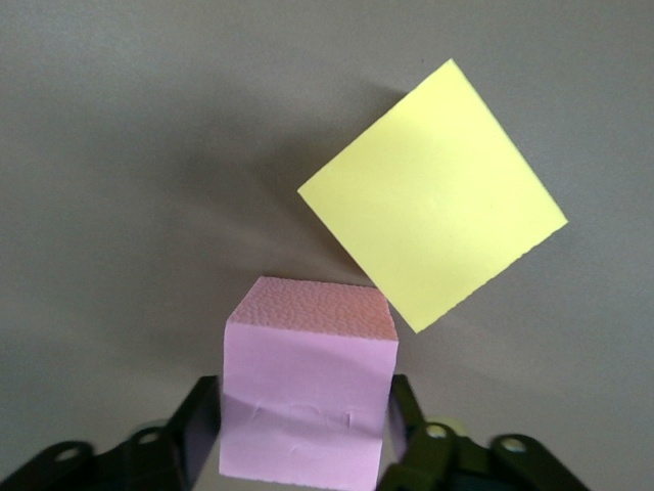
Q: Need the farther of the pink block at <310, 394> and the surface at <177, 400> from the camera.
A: The surface at <177, 400>.
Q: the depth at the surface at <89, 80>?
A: 16.9 cm.
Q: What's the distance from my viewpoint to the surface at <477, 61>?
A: 16.2 cm.
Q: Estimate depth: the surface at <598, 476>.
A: 20.2 cm.
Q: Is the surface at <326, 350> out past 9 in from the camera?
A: Nope.
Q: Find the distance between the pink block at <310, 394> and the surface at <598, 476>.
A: 17.4 cm.
